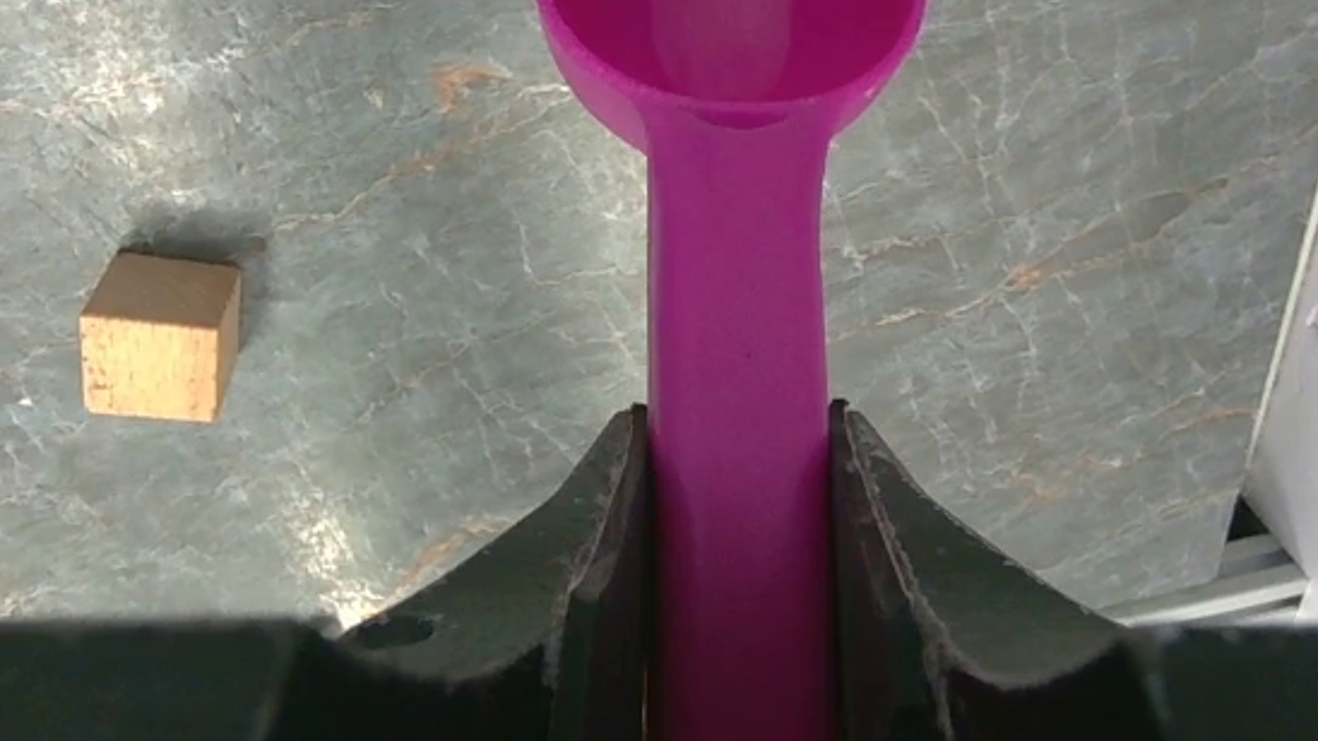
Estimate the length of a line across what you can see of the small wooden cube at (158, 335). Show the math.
True size ≈ 4.0 cm
Edge pixels: (151, 416), (166, 258)
Size in pixels = sqrt((166 - 151)^2 + (416 - 258)^2) = 159 px
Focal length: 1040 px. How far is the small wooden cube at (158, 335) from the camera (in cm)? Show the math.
Depth = focal length * true size / size in pixels = 1040 * 4.0 / 159 = 26.2 cm
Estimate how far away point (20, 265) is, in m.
0.262
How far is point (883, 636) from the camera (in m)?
0.079
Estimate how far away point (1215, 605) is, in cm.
45.5
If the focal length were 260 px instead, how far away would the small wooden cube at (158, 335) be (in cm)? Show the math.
Depth = focal length * true size / size in pixels = 260 * 4.0 / 159 = 6.5 cm
